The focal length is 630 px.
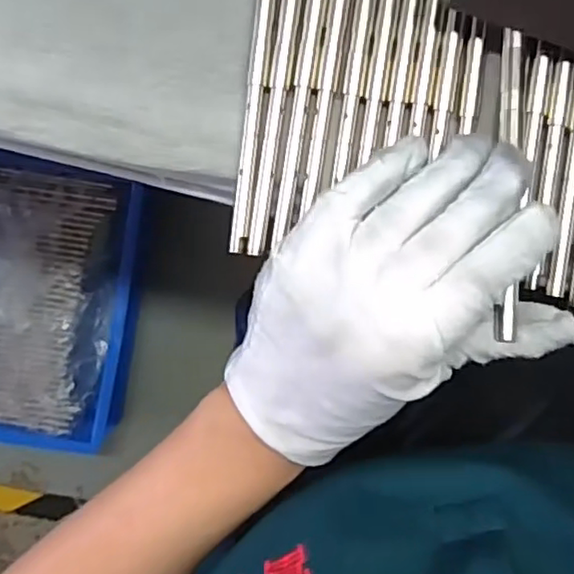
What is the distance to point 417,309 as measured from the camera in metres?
0.221

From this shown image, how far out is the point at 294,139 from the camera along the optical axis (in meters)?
0.268

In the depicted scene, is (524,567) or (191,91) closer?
(524,567)

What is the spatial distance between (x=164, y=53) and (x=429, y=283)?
0.154 metres

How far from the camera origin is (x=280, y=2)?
0.864 ft

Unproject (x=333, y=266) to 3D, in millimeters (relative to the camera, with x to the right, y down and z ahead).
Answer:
(18, -8, 228)

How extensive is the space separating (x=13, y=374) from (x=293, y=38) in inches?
32.15

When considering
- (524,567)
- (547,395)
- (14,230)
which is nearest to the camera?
(524,567)

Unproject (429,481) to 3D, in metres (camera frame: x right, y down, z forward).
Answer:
(0.057, 0.075, 0.252)

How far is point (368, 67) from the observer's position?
265 millimetres

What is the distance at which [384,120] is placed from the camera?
266 mm

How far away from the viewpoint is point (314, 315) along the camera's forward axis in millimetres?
225

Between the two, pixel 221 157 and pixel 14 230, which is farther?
pixel 14 230

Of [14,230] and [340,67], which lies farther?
[14,230]

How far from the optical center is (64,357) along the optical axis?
0.947 metres

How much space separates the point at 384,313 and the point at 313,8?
0.458 feet

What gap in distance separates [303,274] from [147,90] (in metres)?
0.114

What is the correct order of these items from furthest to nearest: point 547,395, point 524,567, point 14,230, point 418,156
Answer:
point 14,230
point 547,395
point 418,156
point 524,567

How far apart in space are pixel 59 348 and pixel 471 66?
810 mm

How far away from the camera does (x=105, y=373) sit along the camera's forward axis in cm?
95.8

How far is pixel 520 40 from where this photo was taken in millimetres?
247

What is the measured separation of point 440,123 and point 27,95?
0.591ft

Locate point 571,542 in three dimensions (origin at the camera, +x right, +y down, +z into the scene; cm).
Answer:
(9.8, 8.6, 21.9)
